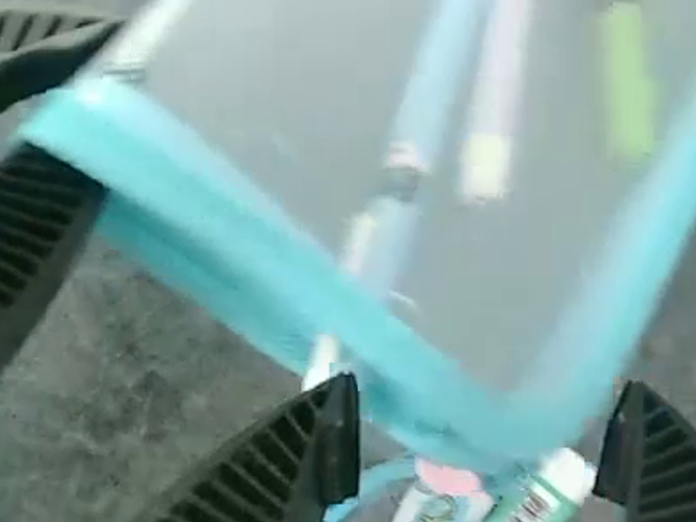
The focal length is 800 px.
Q1. what depth is the surface at x=188, y=36 at
A1. 19.1 centimetres.

Q2. The surface at x=466, y=78 nearer to the lens than the surface at x=213, y=259? Reply YES or NO.
A2. NO.

Q3. how far away is the surface at x=144, y=383 from the camera in this shot
A3. 25.9 centimetres.

Q4. What depth does the camera see the surface at x=84, y=521 at?
A4. 26.3 centimetres.

Q5. whether the surface at x=220, y=430 is farther from the viewer than the surface at x=85, y=209
Reply YES or NO.
A5. YES.

